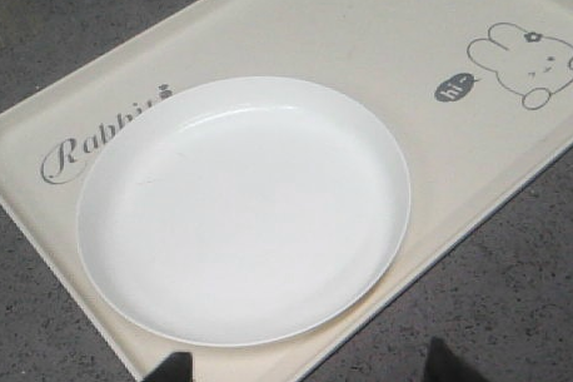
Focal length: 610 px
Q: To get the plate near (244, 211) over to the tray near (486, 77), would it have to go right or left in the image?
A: right
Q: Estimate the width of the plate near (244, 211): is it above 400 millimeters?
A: no
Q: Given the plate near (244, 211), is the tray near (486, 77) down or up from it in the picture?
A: up
